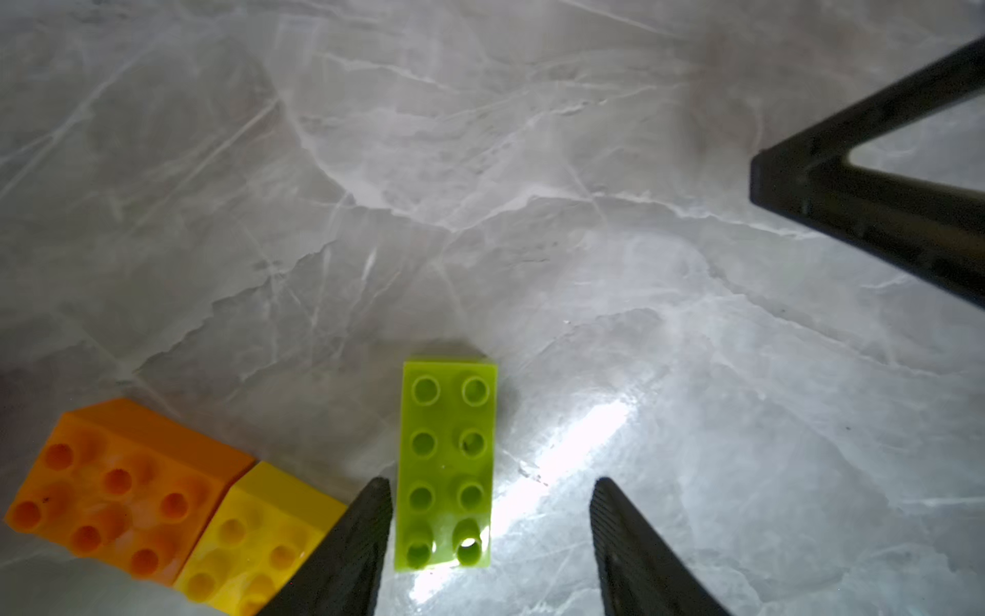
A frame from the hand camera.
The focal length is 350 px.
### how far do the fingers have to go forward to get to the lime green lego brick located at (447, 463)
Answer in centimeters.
1.6 centimetres more.

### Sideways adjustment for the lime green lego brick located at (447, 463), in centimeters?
Around 1.4 centimetres to the left.

